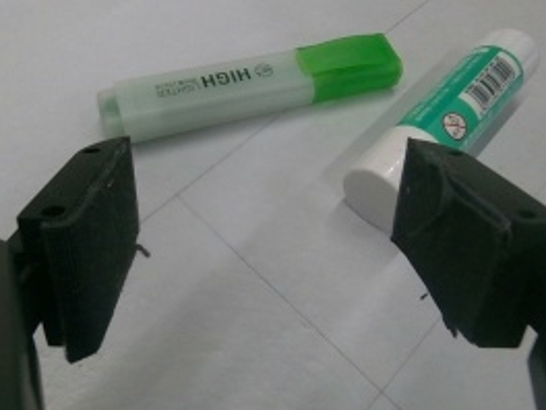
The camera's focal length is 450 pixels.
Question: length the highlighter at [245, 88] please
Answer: About 11.9 cm

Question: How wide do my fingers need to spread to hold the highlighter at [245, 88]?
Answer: About 2.3 cm

